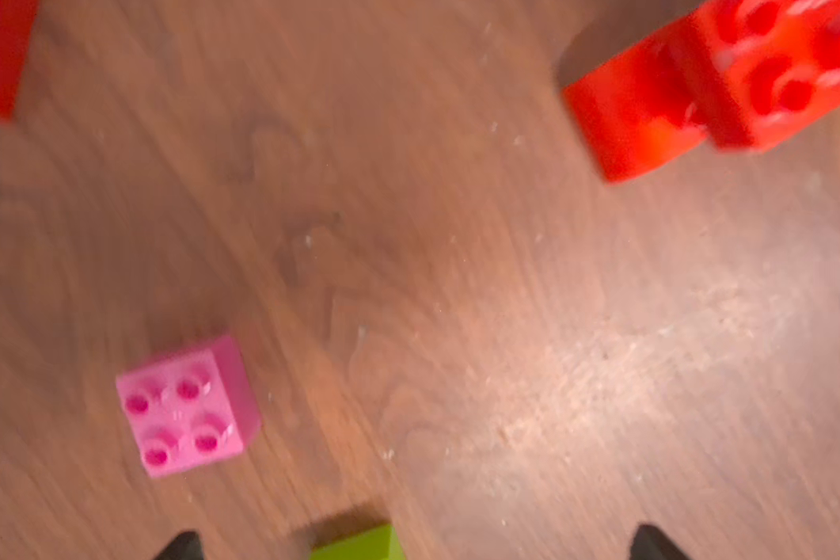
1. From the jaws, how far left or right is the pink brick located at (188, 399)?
Left 7.0 centimetres.
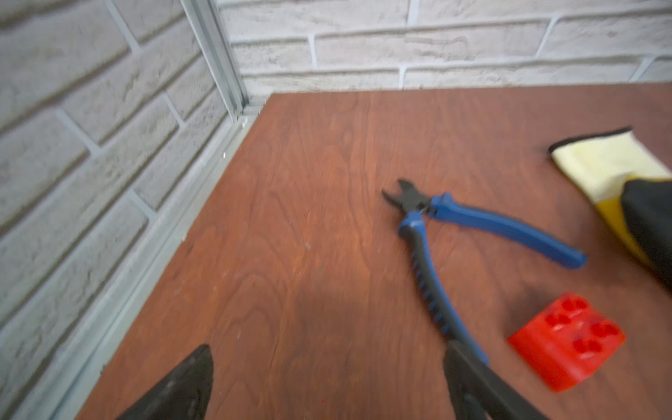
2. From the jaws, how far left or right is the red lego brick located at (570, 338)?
Right 13.6 centimetres.
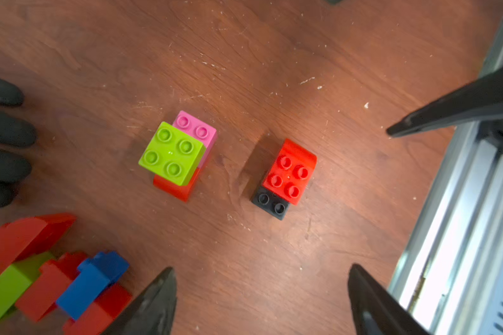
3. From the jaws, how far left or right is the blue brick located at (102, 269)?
Left 11.9 centimetres.
